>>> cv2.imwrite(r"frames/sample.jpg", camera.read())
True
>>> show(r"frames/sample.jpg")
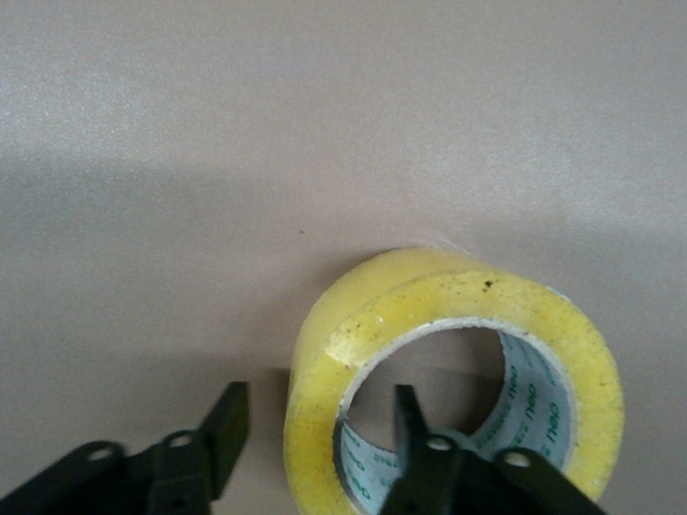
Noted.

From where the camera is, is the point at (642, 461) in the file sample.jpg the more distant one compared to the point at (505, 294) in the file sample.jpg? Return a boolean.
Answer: True
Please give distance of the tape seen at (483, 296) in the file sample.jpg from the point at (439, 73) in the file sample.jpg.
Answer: Approx. 89 millimetres
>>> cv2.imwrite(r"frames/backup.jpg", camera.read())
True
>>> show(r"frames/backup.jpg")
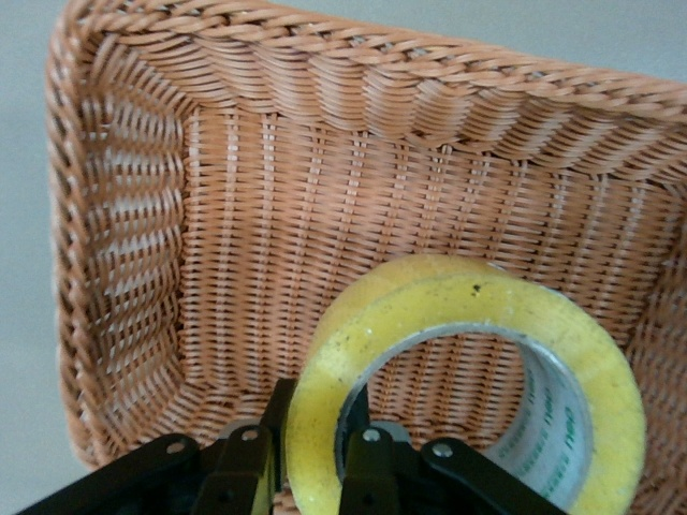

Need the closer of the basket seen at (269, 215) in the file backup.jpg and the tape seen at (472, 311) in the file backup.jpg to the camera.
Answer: The tape
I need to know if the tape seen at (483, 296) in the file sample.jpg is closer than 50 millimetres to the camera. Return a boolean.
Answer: False
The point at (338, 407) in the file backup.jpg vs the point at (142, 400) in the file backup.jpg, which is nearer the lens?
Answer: The point at (338, 407) in the file backup.jpg
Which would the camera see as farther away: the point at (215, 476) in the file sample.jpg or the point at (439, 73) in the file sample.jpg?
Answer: The point at (439, 73) in the file sample.jpg
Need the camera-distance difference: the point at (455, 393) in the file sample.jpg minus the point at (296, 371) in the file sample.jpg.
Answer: Approx. 38 millimetres
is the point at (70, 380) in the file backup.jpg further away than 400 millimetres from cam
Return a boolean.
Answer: False
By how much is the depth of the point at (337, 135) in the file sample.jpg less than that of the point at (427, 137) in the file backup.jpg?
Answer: 64 millimetres
